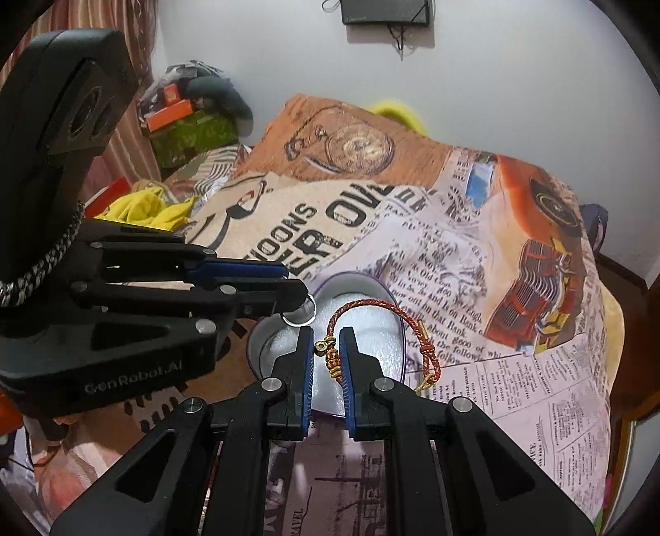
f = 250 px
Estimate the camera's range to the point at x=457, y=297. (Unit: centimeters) 18.8 cm.
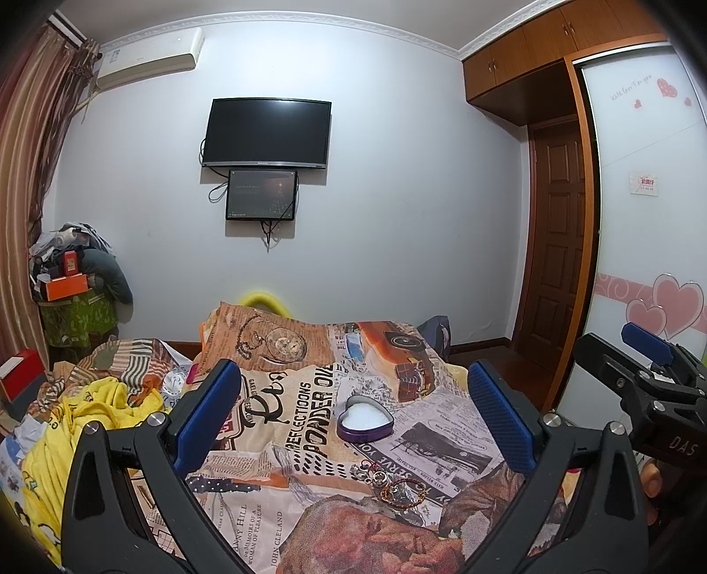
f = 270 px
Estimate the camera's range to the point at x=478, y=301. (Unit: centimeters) 204.5 cm.
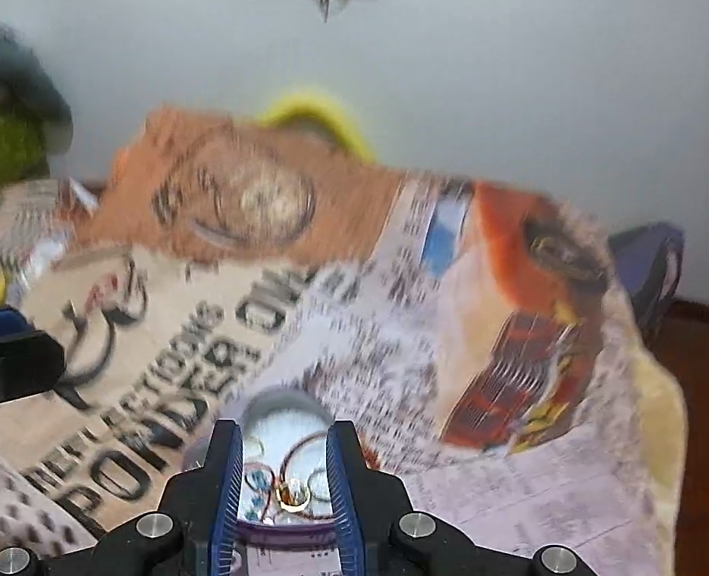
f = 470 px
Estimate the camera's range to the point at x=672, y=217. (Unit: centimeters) 133.4 cm.
